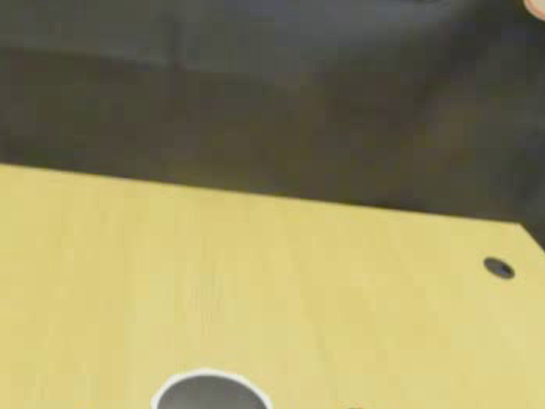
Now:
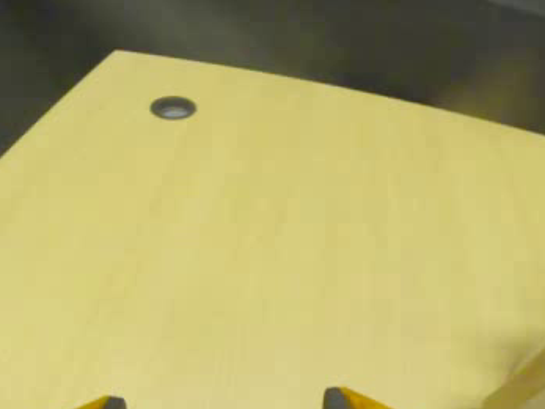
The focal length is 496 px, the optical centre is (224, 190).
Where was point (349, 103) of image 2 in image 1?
[47, 185]
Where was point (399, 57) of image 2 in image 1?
[106, 133]
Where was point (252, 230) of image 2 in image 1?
out of view
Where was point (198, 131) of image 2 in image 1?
out of view
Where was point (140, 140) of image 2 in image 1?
out of view
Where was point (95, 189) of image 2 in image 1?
out of view
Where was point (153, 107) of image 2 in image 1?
out of view
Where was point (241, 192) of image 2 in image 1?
out of view
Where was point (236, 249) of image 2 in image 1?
out of view
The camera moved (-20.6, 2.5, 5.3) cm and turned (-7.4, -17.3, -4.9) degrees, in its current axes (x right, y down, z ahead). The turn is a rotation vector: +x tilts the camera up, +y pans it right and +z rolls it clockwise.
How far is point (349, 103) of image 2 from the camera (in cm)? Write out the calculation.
Same point in image 1: (47, 185)
Lens distortion: too large to triangulate
Depth: about 65.4 cm
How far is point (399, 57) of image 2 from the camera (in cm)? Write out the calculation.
Same point in image 1: (106, 133)
Lens distortion: too large to triangulate
Depth: about 68.8 cm
